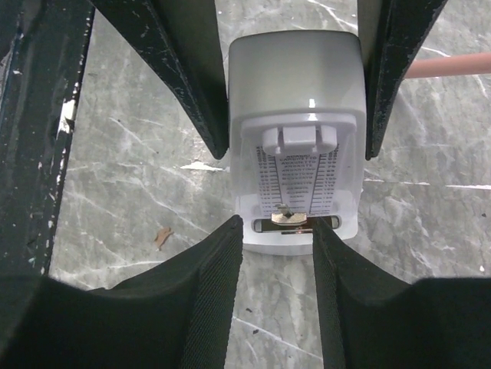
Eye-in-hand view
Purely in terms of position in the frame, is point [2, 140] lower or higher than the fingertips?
higher

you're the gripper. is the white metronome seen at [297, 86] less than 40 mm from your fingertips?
no

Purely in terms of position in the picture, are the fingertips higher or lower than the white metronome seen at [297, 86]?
lower

